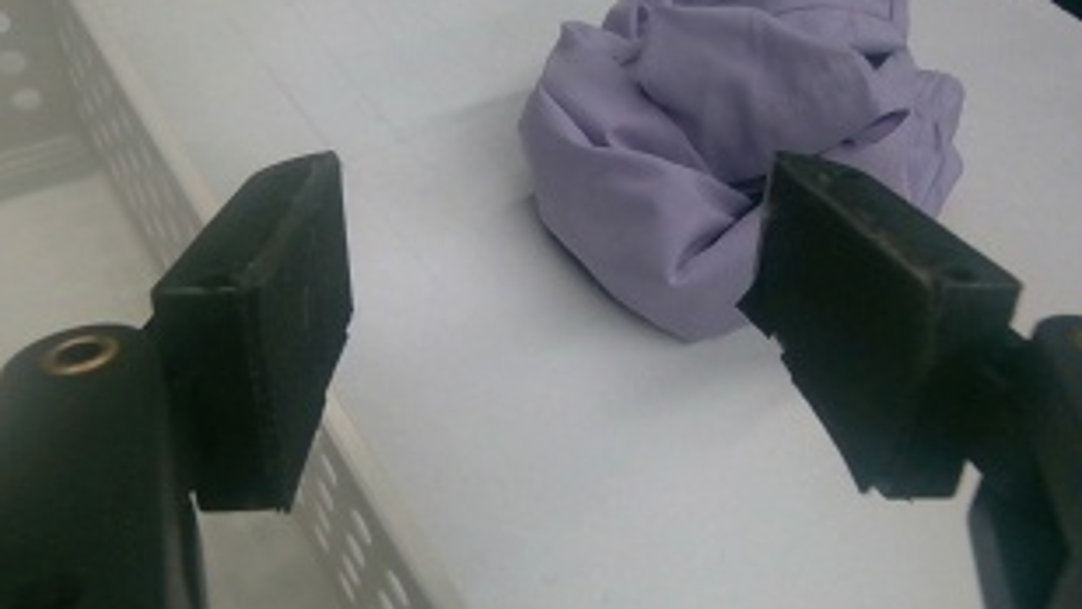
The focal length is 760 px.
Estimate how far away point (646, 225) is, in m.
0.262
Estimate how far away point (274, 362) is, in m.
0.078
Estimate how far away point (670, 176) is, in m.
0.261
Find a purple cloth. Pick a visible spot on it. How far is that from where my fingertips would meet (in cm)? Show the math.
Where the fingertips would meet: at (549, 226), depth ≈ 10.8 cm
Purple cloth: at (744, 64), depth ≈ 25.0 cm
Forward = object depth − fingertip depth = 25.0 − 10.8 = 14.2 cm
Right of the fingertips ≈ 7.0 cm
Down from the fingertips ≈ -6.0 cm
Distance = √(forward² + right² + down²) = √(14.2² + 7.0² + (-6.0)²) = 16.9 cm
